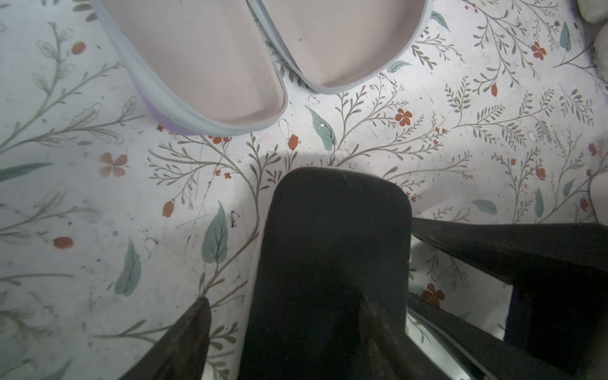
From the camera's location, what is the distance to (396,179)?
0.147 m

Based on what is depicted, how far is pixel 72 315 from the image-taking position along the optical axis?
0.099 meters

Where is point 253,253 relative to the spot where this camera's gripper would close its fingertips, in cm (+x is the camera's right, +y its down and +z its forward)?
(-2.0, -1.6, 2.4)

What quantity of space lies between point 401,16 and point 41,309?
0.759 feet

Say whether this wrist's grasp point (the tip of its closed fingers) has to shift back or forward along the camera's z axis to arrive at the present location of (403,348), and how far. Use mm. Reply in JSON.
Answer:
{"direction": "back", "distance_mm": 31}

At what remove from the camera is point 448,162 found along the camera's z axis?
0.524 ft

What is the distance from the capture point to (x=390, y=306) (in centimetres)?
9.5

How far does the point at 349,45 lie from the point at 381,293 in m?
0.145

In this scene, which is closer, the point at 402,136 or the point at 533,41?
the point at 402,136

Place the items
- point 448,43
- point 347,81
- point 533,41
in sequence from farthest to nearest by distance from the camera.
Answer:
point 533,41
point 448,43
point 347,81

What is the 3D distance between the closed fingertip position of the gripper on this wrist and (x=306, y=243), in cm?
2.8

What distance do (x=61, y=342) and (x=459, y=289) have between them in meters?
0.226

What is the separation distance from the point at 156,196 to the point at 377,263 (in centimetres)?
11.6

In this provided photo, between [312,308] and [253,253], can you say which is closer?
[312,308]

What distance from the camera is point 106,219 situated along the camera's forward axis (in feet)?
0.350

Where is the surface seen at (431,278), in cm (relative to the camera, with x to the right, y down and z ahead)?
(9.5, 5.7, 14.2)

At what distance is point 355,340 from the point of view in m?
0.091

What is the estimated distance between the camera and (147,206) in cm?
11.1

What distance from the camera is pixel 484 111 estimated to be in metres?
0.175

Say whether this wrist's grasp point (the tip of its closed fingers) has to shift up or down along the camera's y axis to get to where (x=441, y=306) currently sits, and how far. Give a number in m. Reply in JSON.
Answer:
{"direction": "down", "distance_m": 0.023}

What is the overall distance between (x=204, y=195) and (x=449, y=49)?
0.219 meters

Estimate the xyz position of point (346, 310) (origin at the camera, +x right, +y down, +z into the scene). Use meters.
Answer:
(0.025, 0.050, 0.093)

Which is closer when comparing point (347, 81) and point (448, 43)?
point (347, 81)

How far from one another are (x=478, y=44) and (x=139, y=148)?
0.271 metres

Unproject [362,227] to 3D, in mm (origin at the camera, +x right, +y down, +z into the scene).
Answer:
(35, 18, 103)

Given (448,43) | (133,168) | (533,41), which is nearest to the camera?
(133,168)

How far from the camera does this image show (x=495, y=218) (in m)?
0.163
